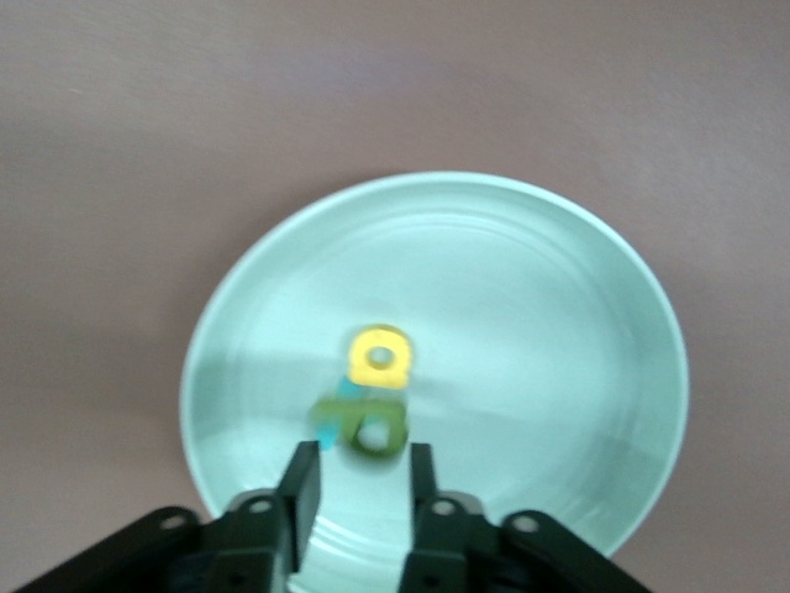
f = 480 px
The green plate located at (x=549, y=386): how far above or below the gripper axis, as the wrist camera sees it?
1.6 centimetres up

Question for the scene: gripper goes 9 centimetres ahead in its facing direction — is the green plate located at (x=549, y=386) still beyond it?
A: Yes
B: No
B

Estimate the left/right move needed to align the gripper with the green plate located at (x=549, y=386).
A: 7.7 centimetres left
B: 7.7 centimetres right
B

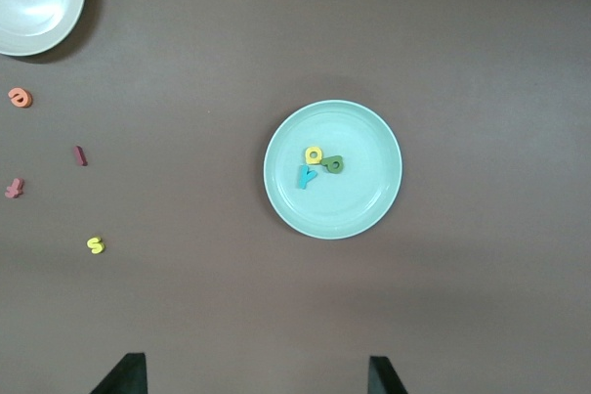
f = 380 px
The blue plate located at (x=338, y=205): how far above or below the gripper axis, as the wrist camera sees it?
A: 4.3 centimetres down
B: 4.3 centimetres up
B

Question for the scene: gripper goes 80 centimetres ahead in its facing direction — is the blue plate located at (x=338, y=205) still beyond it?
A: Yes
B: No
B

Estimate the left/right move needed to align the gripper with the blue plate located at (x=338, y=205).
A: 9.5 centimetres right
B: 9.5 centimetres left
A

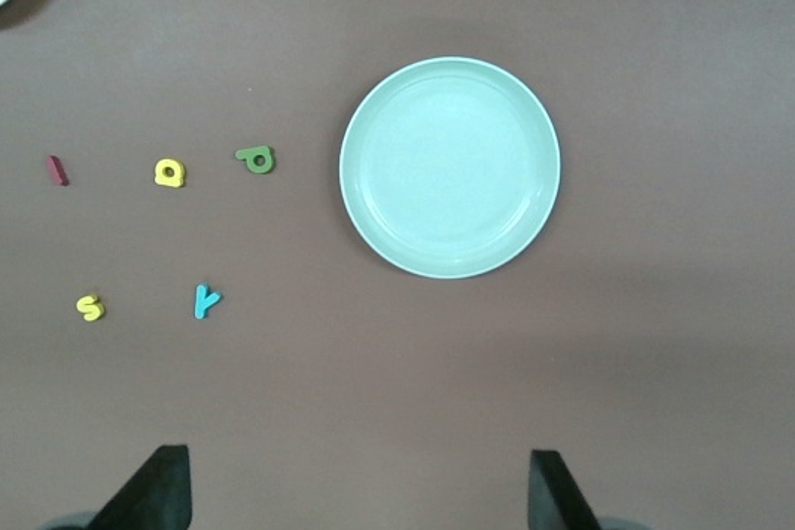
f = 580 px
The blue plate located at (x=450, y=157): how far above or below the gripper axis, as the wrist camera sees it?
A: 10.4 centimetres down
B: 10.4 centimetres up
B

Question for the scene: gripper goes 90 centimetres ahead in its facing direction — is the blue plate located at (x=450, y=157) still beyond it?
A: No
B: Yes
A

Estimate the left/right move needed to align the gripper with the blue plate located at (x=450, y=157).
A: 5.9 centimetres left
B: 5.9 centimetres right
B

